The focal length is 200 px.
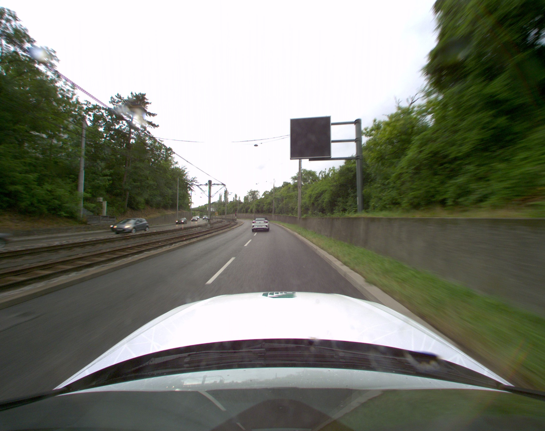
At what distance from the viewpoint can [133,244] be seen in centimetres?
1236

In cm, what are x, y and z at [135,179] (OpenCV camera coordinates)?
(-2084, -512, 3025)

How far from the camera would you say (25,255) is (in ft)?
26.8

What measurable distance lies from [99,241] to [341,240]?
1520 centimetres

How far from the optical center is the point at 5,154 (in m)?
15.3

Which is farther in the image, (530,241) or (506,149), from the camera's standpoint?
(506,149)

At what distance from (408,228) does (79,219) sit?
98.1ft

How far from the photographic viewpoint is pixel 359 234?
26.1ft

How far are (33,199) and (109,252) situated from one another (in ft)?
49.6

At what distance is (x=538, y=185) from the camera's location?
4.07 m

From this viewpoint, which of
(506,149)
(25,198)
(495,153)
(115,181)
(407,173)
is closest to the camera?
(506,149)

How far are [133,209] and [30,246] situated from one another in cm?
2640

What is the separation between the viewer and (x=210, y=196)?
30792 mm

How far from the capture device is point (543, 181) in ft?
12.9

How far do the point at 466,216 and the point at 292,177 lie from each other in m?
37.5

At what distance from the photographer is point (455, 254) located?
12.1ft

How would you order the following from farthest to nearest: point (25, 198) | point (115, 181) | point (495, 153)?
point (115, 181) > point (25, 198) > point (495, 153)

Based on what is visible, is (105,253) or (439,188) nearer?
(439,188)

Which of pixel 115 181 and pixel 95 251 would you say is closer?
pixel 95 251

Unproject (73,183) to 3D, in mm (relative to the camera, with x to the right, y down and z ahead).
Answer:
(-23650, -3542, 23765)

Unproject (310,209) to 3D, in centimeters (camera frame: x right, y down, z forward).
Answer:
(366, -46, 2167)

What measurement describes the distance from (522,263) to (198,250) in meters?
9.56

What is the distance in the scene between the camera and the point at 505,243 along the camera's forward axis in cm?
290
